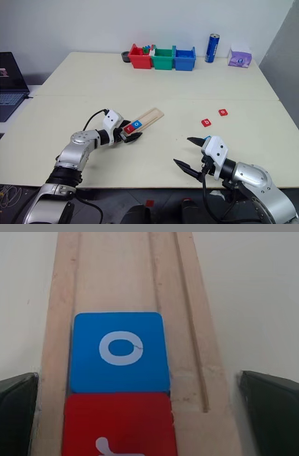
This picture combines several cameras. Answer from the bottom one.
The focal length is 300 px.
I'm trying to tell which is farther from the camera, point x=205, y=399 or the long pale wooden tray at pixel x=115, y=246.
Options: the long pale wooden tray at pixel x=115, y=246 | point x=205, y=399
the long pale wooden tray at pixel x=115, y=246

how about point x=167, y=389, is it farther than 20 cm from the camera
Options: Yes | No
No

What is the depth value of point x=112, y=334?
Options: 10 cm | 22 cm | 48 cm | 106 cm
10 cm

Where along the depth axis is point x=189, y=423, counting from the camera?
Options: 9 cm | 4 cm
9 cm

